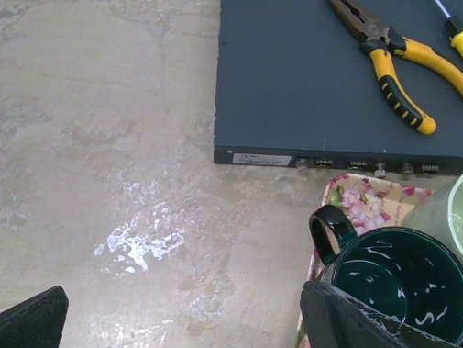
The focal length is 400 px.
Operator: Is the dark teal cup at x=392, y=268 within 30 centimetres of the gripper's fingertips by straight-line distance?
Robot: yes
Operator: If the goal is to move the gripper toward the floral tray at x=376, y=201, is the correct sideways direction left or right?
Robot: right
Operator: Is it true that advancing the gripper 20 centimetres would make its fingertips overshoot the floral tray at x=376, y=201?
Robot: yes
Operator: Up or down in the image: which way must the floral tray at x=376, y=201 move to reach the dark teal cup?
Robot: down
